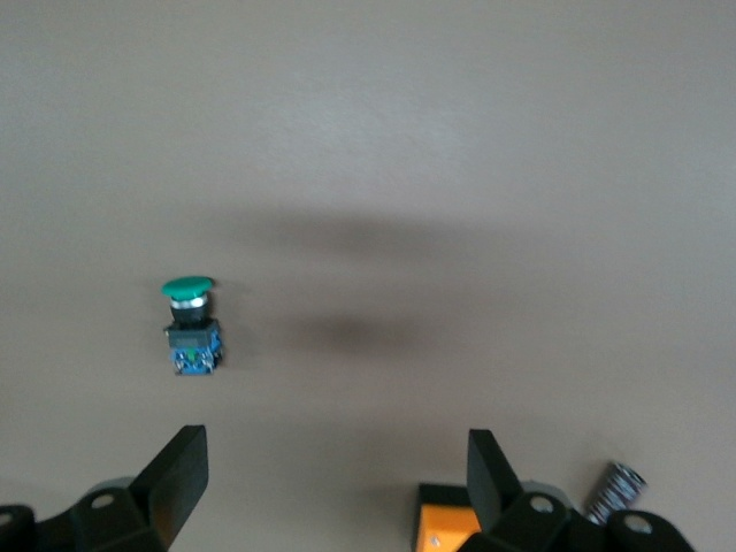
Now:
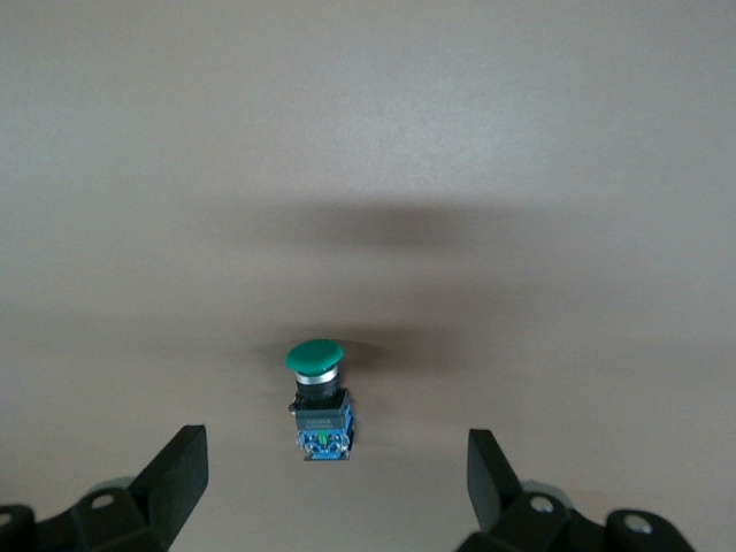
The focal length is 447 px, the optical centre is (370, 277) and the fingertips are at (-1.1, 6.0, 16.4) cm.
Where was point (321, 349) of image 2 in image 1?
[193, 280]
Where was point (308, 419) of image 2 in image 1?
[179, 338]
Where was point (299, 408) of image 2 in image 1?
[172, 329]
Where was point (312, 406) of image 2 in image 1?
[183, 328]
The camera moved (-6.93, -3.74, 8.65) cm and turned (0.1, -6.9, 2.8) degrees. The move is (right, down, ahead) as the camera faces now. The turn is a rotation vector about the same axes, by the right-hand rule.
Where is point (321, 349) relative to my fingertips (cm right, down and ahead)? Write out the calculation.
Same point in image 1: (193, 280)
Lens distortion: small
Without the rotation = (193, 280) rotated by (-0.1, 6.9, -2.8) degrees = (253, 288)
Shift in x = 253 - 321 = -68 px
Pixels from centre = 253 - 370 = -117 px
Depth = (focal length * move right - pixels from centre * move ahead) / shift = (447 * (-6.93) - (-117) * 8.65) / (-68) = (-3097.71 - (-1012.05)) / (-68) = -2085.66 / (-68) = 30.7 cm
Right of the camera = (x - centre x) * depth / focal length = (321 - 370) * 30.7 / 447 = -3.4 cm
Down from the camera = (y - centre y) * depth / focal length = (349 - 277) * 30.7 / 447 = 4.9 cm
Offset = (right, down, depth) - fingertips = (-3.4, 4.9, 30.7) - (-1.1, 6.0, 16.4) = (-2.3, -1.1, 14.3) cm
Would the fingertips close on that exact spot? no
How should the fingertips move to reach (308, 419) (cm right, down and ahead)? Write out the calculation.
Same point in image 1: (179, 338)
Lens distortion: small
Without the rotation = (179, 338) rotated by (-0.1, 6.9, -2.8) degrees = (243, 344)
Shift in y = 344 - 419 = -75 px
Pixels from centre = 344 - 277 = 67 px
Depth = (focal length * move down - pixels from centre * move ahead) / shift = (447 * (-3.74) - 67 * 8.65) / (-75) = (-1671.78 - 579.55) / (-75) = -2251.33 / (-75) = 30.0 cm
Right of the camera = (x - centre x) * depth / focal length = (308 - 370) * 30.0 / 447 = -4.2 cm
Down from the camera = (y - centre y) * depth / focal length = (419 - 277) * 30.0 / 447 = 9.5 cm
Offset = (right, down, depth) - fingertips = (-4.2, 9.5, 30.0) - (-1.1, 6.0, 16.4) = (-3.1, 3.5, 13.6) cm
Would the fingertips close on that exact spot? no
